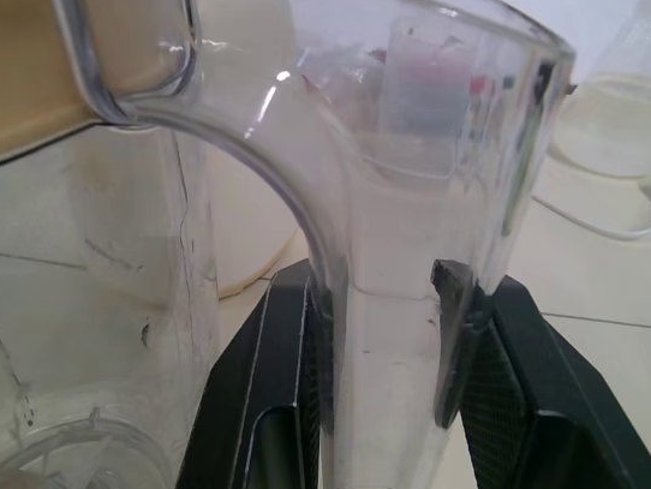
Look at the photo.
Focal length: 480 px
Comparing how far point [305, 345] and point [614, 95] are from the camera, the farther is point [614, 95].
The segment joining point [242, 352] and point [614, 95] has a length of 17.4 inches.
Checking point [267, 293] against point [635, 172], the farther from the camera turns out to be point [635, 172].
Point [267, 293] lies at a distance from point [305, 345] of about 0.4 inches.
